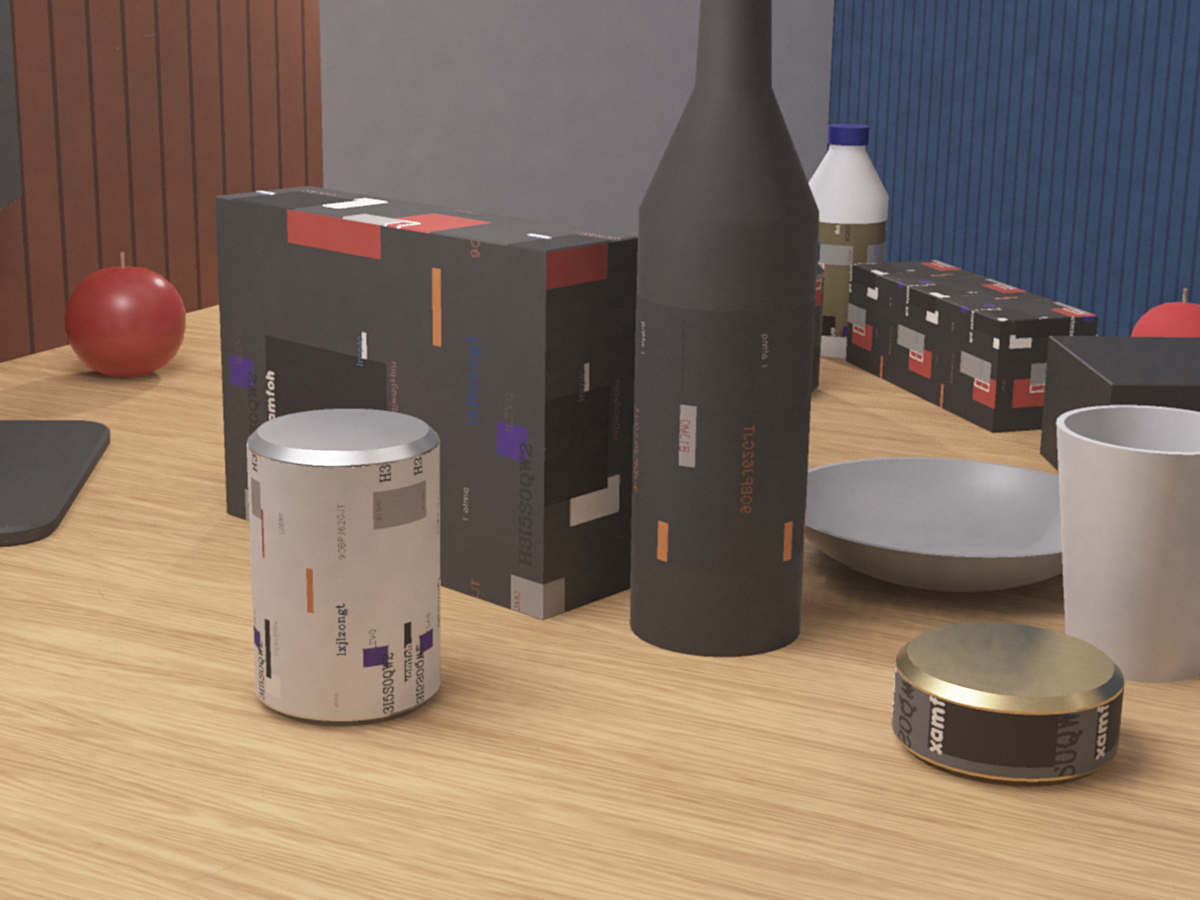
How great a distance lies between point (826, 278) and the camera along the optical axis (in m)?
1.39

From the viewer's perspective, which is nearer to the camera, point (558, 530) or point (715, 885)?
point (715, 885)

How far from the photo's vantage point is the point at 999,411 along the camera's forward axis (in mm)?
1186

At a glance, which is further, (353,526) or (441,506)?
(441,506)

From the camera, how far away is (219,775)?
692mm

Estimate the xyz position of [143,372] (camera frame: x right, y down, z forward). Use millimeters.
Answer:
(-308, -52, 1286)

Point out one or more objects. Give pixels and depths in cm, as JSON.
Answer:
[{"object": "bowl", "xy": [937, 521], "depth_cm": 98.5}, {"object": "box", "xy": [958, 339], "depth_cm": 122.1}]

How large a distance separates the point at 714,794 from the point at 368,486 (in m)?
0.17

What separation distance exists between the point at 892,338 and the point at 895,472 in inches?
12.70

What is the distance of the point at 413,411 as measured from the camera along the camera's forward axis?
34.81 inches

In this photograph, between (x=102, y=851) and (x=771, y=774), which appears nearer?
(x=102, y=851)

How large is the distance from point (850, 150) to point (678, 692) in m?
0.69

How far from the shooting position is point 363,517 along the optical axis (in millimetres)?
712

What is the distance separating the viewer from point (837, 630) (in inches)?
33.35

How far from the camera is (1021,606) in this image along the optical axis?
2.892ft

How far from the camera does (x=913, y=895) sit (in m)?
0.61

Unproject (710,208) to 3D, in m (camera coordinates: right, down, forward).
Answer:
(0.044, -0.097, 0.766)

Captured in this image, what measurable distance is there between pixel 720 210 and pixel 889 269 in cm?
59.9
